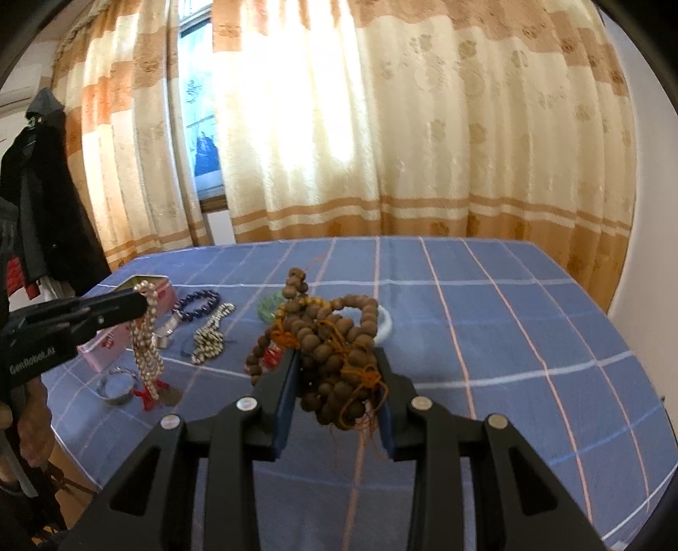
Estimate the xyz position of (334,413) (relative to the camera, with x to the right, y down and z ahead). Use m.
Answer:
(0.001, 0.050, 0.097)

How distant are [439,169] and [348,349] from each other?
0.81 m

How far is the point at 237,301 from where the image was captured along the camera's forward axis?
37.7 cm

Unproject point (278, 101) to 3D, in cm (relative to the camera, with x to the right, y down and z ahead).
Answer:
(-17.1, -61.7, 67.9)

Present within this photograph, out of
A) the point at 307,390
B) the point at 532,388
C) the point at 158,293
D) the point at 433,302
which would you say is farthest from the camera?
the point at 158,293

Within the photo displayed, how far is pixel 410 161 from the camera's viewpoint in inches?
28.89

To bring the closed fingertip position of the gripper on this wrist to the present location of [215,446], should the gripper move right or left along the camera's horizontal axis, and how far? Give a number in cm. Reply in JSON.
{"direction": "left", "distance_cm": 3.1}

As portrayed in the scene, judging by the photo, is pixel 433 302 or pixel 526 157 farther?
pixel 526 157

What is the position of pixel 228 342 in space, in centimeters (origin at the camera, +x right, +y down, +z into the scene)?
(-12.4, 6.4, 29.3)

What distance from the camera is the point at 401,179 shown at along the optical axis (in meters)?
0.77

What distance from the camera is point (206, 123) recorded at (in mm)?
942

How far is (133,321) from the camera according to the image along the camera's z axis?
0.492ft

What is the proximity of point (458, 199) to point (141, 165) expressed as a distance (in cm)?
120.9

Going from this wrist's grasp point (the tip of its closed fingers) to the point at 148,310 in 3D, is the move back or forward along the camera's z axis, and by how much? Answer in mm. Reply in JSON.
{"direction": "forward", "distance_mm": 25}

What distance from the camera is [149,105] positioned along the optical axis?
2.109 ft

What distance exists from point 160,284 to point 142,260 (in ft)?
1.48

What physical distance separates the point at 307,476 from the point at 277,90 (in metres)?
0.95

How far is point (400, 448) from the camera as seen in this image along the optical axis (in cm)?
6.1

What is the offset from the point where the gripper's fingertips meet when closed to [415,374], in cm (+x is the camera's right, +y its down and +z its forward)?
(7.7, 4.2, 9.3)

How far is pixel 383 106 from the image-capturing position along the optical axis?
667 millimetres

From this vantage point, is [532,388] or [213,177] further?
[213,177]

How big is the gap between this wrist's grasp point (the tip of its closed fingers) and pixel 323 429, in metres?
0.09

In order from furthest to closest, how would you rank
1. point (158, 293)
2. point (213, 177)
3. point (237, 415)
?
point (213, 177) → point (158, 293) → point (237, 415)

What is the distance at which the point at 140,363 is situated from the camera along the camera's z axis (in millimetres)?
163

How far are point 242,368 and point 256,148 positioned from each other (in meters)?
0.82

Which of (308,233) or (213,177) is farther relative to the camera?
(213,177)

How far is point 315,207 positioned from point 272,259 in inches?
16.00
